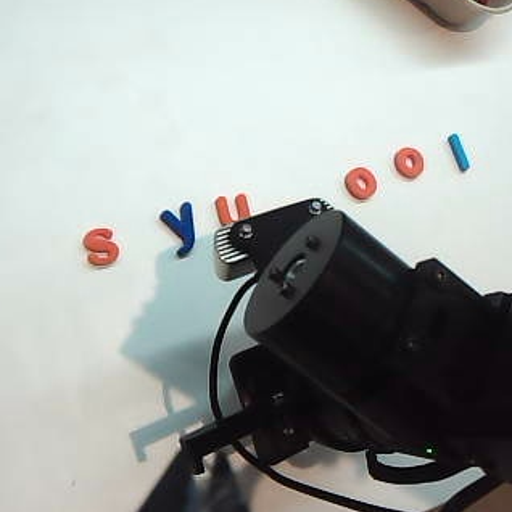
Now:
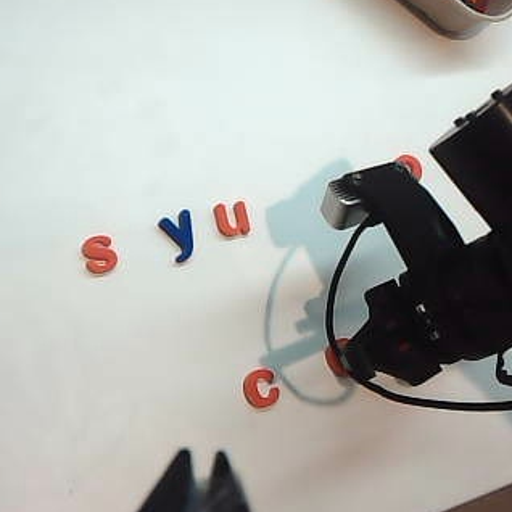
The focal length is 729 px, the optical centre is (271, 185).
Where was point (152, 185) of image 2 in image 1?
[151, 179]
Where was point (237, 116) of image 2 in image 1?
[238, 109]
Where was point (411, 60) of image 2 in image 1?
[413, 52]
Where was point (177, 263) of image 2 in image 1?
[179, 255]
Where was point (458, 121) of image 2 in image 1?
moved
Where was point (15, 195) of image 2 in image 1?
[16, 187]
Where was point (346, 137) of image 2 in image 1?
[348, 130]
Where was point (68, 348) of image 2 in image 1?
[69, 340]
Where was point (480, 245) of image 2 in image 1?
moved
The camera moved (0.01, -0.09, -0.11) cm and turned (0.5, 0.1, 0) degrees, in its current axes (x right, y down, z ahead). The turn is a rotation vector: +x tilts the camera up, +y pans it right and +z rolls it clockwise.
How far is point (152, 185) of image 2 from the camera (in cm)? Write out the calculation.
Match in image 1: (151, 179)
Lens distortion: small
Without the rotation = (151, 179) rotated by (-0.5, -0.1, 0) degrees = (150, 185)
Parallax in x = 150 - 152 = -2 px, too small to triangulate
Depth ~ 49.8 cm
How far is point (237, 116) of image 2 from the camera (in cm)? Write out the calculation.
Match in image 1: (238, 109)
Lens distortion: small
Without the rotation = (238, 109) rotated by (-0.5, -0.1, 0) degrees = (237, 115)
Parallax in y = 115 - 116 = -1 px, too small to triangulate
Depth ~ 54.3 cm
